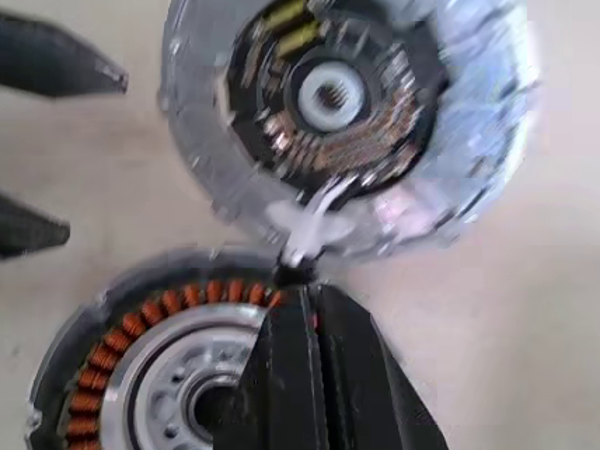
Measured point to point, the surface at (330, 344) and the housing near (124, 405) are 71 mm apart.
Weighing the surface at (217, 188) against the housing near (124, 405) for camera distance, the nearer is the housing near (124, 405).
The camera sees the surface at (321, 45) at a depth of 134 mm.
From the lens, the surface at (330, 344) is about 79 mm away.
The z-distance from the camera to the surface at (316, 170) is 147 mm.
